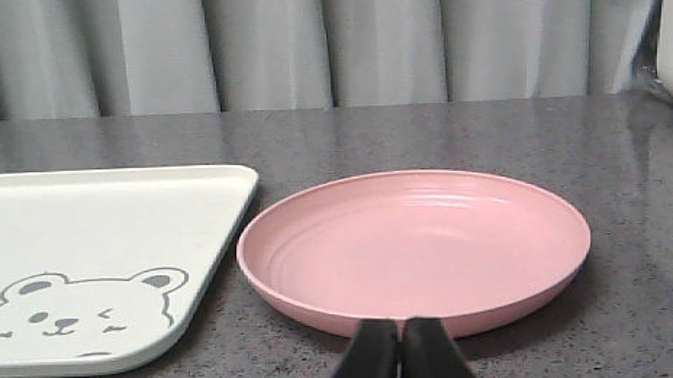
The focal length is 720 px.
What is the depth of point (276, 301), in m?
0.352
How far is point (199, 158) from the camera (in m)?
0.651
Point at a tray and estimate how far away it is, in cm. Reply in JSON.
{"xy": [74, 273], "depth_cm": 43.3}
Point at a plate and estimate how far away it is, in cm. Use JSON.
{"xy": [464, 249], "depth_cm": 43.4}
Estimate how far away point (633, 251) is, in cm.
43.8
